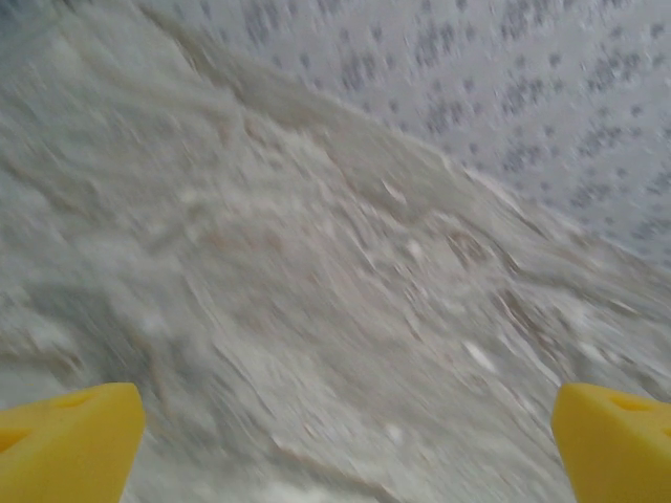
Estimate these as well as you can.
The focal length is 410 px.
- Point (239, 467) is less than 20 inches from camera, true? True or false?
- True.
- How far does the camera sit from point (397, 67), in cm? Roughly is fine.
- 46 centimetres.
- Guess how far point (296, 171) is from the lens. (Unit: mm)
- 385 millimetres.
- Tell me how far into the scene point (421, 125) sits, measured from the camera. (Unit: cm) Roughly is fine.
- 51 centimetres.
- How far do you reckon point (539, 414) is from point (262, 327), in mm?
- 248 millimetres.
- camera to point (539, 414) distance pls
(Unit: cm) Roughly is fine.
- 35 centimetres.
